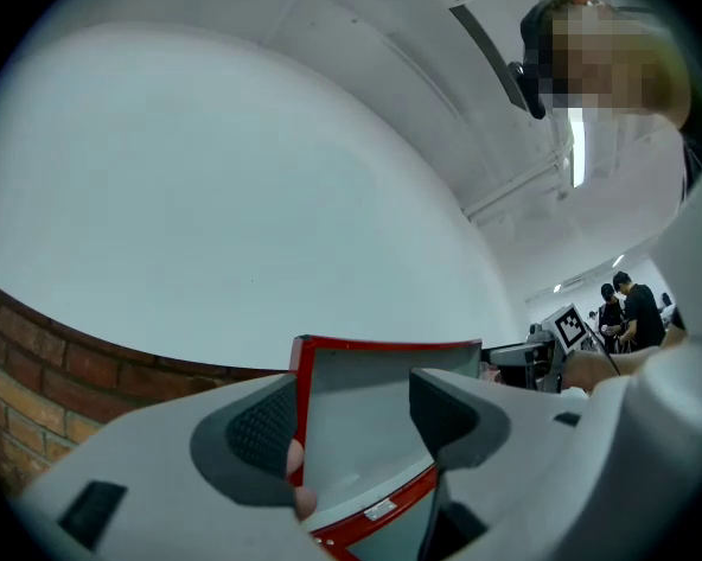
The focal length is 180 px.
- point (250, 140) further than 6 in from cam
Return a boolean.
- true
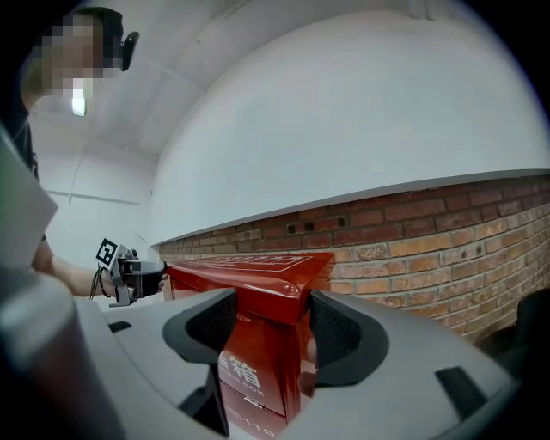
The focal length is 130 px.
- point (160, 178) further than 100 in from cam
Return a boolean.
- false
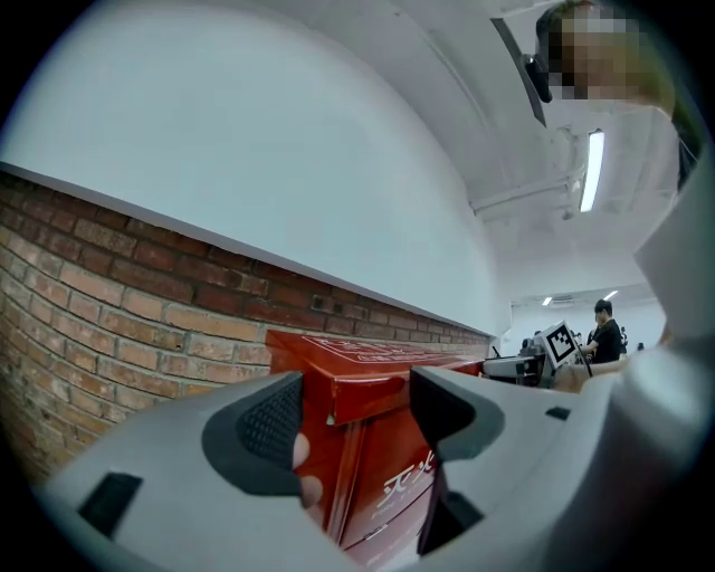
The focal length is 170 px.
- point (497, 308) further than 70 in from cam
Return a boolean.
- true
